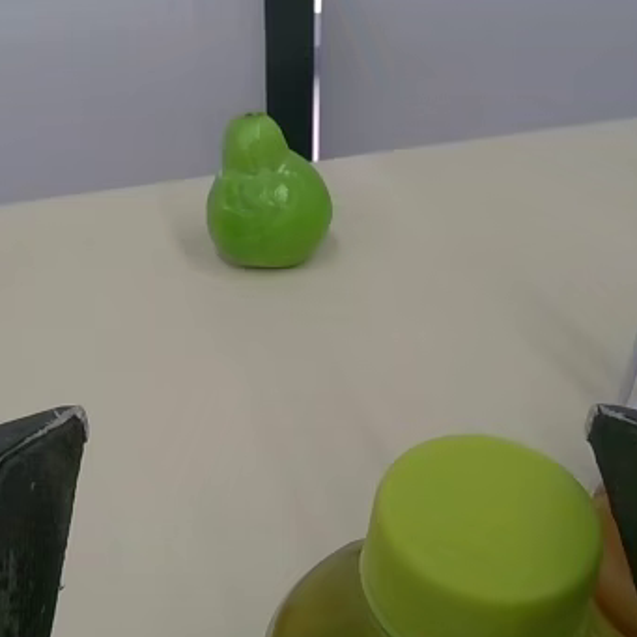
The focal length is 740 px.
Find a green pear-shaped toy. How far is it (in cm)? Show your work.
Position in the image: (268, 200)
Edge pixels: (268, 114), (268, 268)
Apparent span = 268 - 114 = 154 px
Actual span ≈ 8.6 cm
Distance from the camera = focal length × actual span / apparent span = 740 × 8.6 / 154 = 41.3 cm
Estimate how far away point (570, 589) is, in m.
0.08
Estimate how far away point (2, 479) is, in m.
0.07
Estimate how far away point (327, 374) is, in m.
0.35
